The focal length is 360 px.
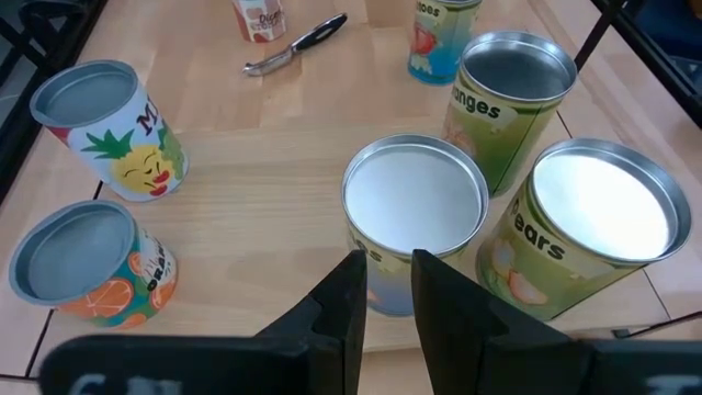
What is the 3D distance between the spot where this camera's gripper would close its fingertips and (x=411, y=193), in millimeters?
69

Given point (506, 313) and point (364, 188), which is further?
point (364, 188)

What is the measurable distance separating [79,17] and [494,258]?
61.2cm

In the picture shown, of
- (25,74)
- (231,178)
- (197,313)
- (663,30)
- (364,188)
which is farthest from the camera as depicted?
(663,30)

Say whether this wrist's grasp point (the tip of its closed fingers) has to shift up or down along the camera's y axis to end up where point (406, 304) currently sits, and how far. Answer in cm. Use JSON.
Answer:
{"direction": "down", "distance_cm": 4.1}

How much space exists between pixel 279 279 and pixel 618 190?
0.677 feet

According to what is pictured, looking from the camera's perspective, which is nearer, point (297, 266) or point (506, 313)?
point (506, 313)

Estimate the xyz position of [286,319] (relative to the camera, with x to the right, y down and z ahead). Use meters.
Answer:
(-0.012, 0.021, 0.064)

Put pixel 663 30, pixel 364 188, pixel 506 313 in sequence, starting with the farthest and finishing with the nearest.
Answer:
pixel 663 30, pixel 364 188, pixel 506 313

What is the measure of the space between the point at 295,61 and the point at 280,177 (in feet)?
0.705

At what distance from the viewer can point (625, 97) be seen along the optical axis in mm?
390

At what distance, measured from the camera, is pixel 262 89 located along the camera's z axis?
41.9 centimetres

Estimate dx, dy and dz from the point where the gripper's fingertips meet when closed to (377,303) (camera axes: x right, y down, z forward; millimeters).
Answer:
(4, 43, 107)

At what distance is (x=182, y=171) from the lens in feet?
0.974

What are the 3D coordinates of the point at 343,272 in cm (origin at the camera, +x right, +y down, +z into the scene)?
(-0.3, 1.8, 8.8)

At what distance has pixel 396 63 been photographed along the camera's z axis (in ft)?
1.422

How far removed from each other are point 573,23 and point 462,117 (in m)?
0.382

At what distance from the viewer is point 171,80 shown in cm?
43.2

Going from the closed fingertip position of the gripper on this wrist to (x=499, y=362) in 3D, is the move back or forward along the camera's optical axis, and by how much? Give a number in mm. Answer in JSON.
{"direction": "back", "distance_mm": 55}

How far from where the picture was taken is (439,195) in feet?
0.563

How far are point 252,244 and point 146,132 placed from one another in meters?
0.109

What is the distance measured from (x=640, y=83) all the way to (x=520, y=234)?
35.9 cm

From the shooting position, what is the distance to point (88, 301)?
0.191m

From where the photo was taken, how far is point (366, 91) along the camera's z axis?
406 mm

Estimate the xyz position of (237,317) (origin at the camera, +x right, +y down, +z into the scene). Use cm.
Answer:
(-7.8, 7.8, 23.6)

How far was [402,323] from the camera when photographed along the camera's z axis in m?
0.233

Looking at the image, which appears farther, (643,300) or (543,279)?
(643,300)
